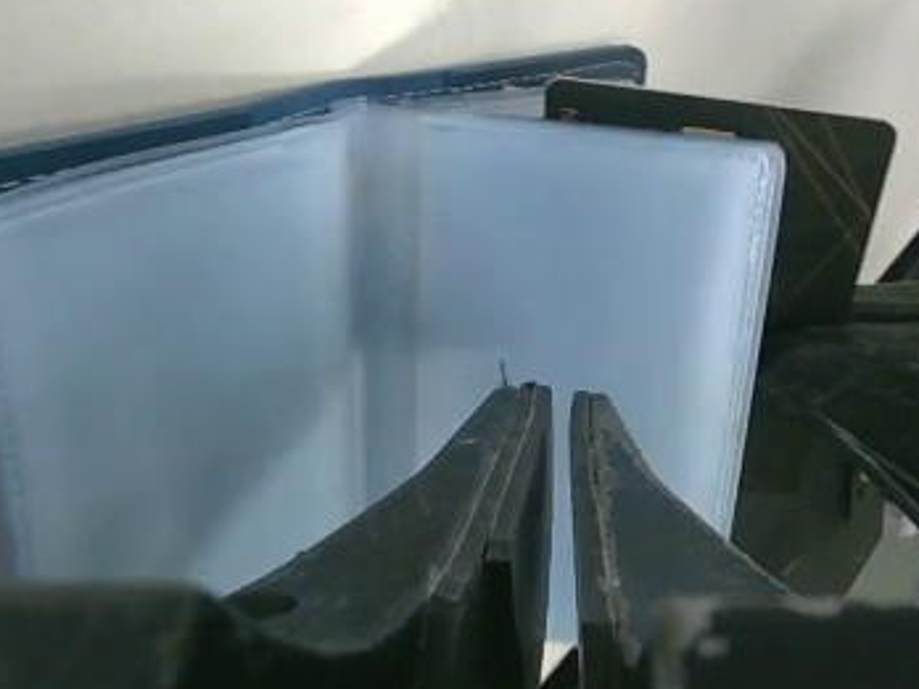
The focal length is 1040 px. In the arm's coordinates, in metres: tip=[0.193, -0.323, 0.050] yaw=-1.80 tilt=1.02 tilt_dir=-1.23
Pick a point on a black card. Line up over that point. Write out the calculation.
Black card: pixel (833, 154)
Where the gripper would land: (434, 349)
Offset right in the picture ≈ 0.047 m
Offset up in the picture ≈ 0.028 m
Picture right, in the arm's axes = (cos(yaw), sin(yaw)) = (cos(-1.80), sin(-1.80)) = (-0.227, -0.974)
Picture up, in the arm's axes = (-sin(yaw), cos(yaw)) = (0.974, -0.227)
Move = offset right × picture right + offset up × picture up = 0.047 × (-0.227, -0.974) + 0.028 × (0.974, -0.227) = (0.017, -0.052) m
Target = tip + move = (0.193, -0.323) + (0.017, -0.052) = (0.210, -0.375) m
Length of the move = √(0.017² + (-0.052)²) = 0.055 m
Already lined up (within 0.02 m)? 0.055 ≥ 0.02, so no
